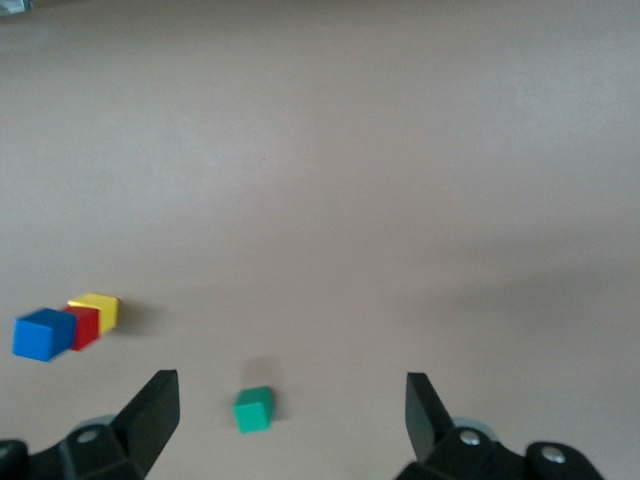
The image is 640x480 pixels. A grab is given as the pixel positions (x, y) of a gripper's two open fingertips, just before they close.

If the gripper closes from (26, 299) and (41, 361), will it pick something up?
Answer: Yes

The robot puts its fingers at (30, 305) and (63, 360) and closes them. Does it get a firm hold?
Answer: Yes

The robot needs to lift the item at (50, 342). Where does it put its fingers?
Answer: [[29, 308], [71, 353]]

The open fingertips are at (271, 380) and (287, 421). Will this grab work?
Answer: No

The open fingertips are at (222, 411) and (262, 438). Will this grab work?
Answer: No

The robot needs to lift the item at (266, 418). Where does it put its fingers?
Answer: [[231, 397], [273, 423]]

